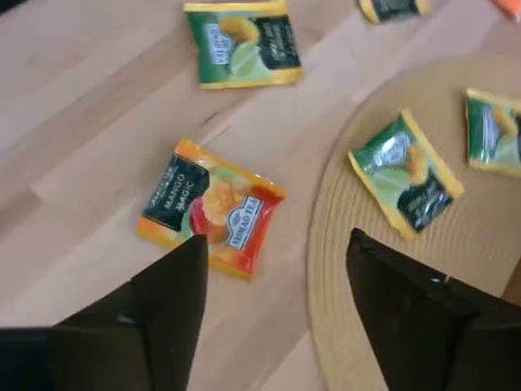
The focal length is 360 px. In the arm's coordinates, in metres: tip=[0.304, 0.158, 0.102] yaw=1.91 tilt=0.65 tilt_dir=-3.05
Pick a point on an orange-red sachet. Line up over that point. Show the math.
Orange-red sachet: pixel (210, 209)
Going straight down, the gripper lands at: (235, 270)
Offset right in the image ≈ -0.016 m
Offset up in the image ≈ 0.036 m
Image right, in the arm's axes = (cos(yaw), sin(yaw)) = (cos(1.91), sin(1.91)) = (-0.333, 0.943)
Image up, in the arm's axes = (-sin(yaw), cos(yaw)) = (-0.943, -0.333)
Move = offset right × image right + offset up × image up = -0.016 × (-0.333, 0.943) + 0.036 × (-0.943, -0.333) = (-0.029, -0.027) m
Target = tip + move = (0.304, 0.158) + (-0.029, -0.027) = (0.275, 0.131) m
Length of the move = √((-0.029)² + (-0.027)²) = 0.040 m
Lined up to begin with (within 0.02 m)? 0.040 ≥ 0.02, so no
